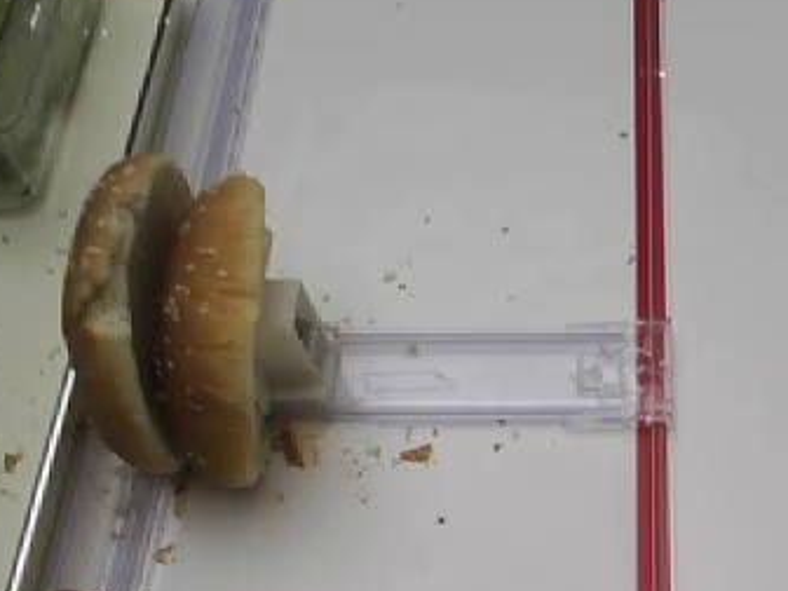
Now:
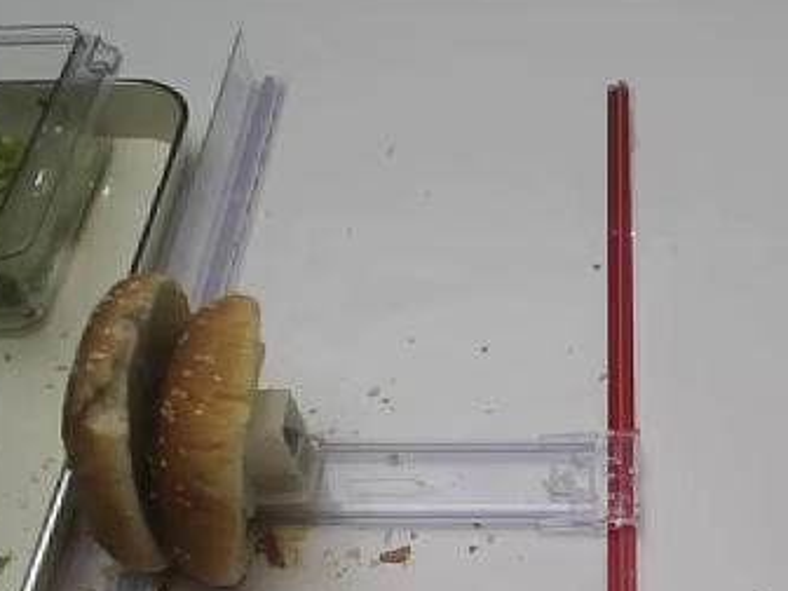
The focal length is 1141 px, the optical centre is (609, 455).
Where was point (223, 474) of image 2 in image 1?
[234, 376]
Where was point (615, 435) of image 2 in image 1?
[645, 324]
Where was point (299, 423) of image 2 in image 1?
[311, 314]
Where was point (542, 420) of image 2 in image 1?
[569, 308]
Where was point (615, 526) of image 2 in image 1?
[646, 423]
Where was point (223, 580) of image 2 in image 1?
[240, 482]
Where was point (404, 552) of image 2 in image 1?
[426, 450]
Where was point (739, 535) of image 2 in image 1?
[777, 432]
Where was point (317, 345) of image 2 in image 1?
[329, 226]
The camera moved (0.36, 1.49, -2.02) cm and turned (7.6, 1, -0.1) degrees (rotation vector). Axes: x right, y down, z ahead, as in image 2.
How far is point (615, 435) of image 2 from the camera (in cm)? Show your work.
Same point in image 1: (645, 324)
Lens distortion: small
Corrected for the turn = (645, 324) rotated by (-7.6, -1, 0.1) degrees = (625, 476)
Disparity in y = 476 - 435 = 41 px
Pixels from centre = 476 - 455 = 21 px
Depth = (focal length * move down - pixels from centre * move ahead) / disparity = (1141 * 1.49 - 21 * (-2.02)) / 41 = (1700.09 - (-42.42)) / 41 = 1742.51 / 41 = 42.5 cm
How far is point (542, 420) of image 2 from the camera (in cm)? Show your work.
Same point in image 1: (569, 308)
Lens distortion: small
Corrected for the turn = (569, 308) rotated by (-7.6, -1, 0.1) degrees = (550, 460)
Disparity in y = 460 - 420 = 40 px
Pixels from centre = 460 - 455 = 5 px
Depth = (focal length * move down - pixels from centre * move ahead) / disparity = (1141 * 1.49 - 5 * (-2.02)) / 40 = (1700.09 - (-10.1)) / 40 = 1710.19 / 40 = 42.8 cm
